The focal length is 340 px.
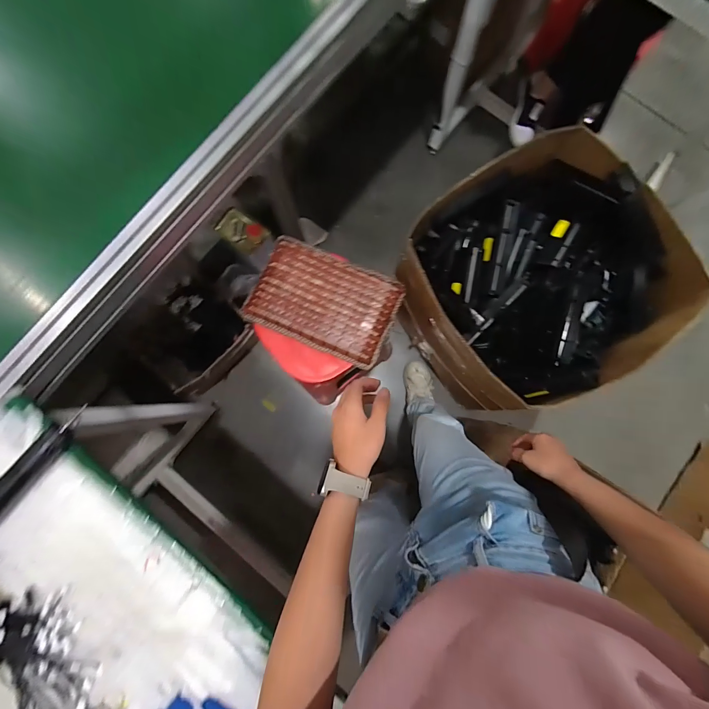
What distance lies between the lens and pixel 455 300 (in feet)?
3.031

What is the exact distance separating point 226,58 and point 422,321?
1.390m

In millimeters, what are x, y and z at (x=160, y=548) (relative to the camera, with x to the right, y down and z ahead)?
(-279, 279, 492)

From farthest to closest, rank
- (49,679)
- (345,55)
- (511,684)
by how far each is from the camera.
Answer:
(345,55), (49,679), (511,684)

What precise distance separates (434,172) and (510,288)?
32.95 inches

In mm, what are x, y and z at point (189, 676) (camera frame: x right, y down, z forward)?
(-223, 436, 463)

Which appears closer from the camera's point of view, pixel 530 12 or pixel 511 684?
pixel 511 684

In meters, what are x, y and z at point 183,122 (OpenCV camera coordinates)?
(-0.652, -0.888, 1.307)

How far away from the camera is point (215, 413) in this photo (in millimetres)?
1285

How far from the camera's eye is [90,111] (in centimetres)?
99.5

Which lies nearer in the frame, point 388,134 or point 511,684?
point 511,684

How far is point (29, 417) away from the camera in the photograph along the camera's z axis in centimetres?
51.3

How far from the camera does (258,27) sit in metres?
1.462

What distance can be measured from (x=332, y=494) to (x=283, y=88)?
0.647 m

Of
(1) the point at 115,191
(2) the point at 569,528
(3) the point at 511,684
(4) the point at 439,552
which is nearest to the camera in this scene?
(3) the point at 511,684

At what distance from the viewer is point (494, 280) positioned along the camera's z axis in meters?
0.880

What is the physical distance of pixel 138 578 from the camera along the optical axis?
0.482 m

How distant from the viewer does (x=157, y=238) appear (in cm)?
57.3

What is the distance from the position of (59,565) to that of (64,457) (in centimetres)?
15.0

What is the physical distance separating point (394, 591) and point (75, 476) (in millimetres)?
474

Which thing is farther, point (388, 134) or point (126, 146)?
point (388, 134)

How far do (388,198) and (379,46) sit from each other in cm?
55.1

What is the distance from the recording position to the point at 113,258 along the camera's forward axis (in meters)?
0.555
